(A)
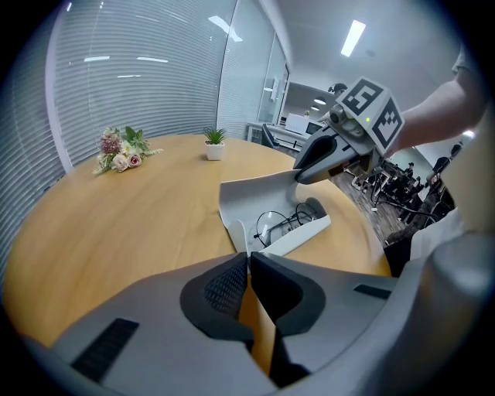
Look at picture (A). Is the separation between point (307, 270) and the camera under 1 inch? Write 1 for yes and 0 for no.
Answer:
0
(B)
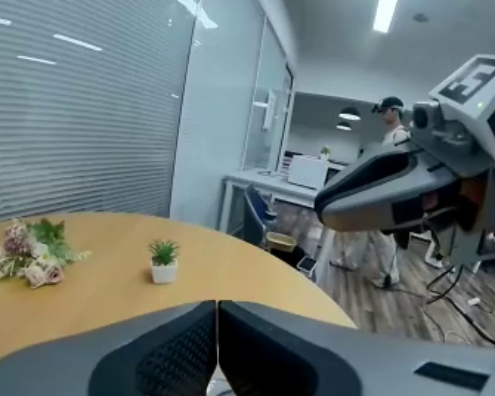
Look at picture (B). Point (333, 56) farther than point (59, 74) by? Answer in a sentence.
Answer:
The gap is 117.5 inches.
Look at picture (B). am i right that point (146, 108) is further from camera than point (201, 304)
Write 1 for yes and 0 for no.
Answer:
1
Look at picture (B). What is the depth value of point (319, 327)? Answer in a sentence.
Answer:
That's 3.1 inches.
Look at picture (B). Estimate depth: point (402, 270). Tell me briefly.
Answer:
Looks like 97.4 inches.
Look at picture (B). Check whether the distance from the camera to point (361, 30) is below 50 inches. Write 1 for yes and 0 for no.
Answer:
0
